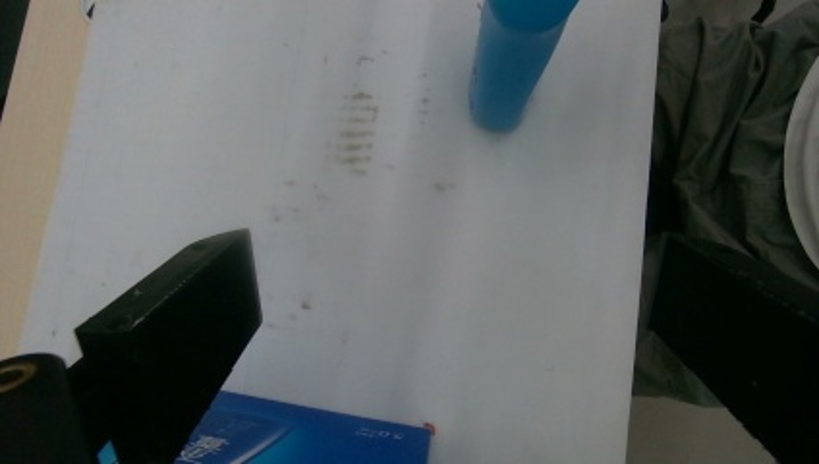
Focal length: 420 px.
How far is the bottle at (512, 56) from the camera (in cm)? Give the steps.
True size ≈ 4.1 cm
Opposite edges: (480, 42), (543, 70)
Apparent size = √((543 - 480)² + (70 - 42)²) = 69 px
Distance from the camera = focal length × true size / apparent size = 420 × 4.1 / 69 = 25.0 cm
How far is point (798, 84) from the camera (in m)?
0.42
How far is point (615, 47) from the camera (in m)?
0.35
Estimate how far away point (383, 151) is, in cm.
35.0
